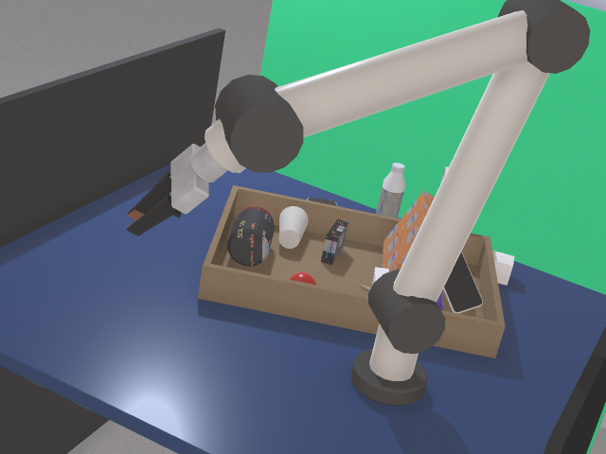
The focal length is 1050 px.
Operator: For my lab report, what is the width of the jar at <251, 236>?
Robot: My estimate is 0.08 meters.
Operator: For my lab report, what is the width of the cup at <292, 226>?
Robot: About 0.06 meters across.
